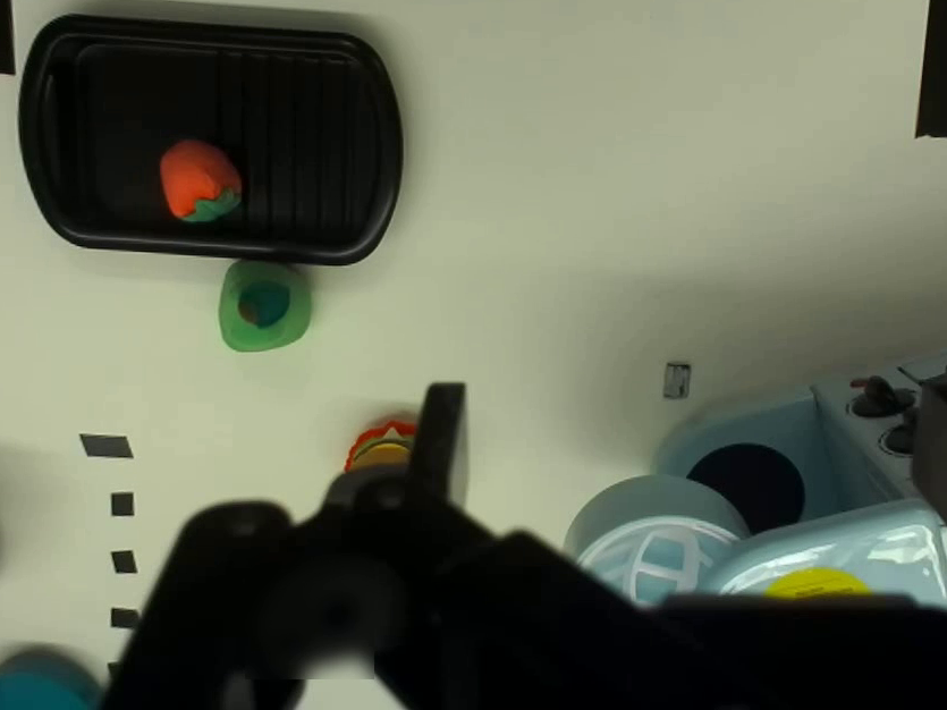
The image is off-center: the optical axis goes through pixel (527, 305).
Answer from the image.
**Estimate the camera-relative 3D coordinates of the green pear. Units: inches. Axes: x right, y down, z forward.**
[-6.5, 0.1, 21.0]

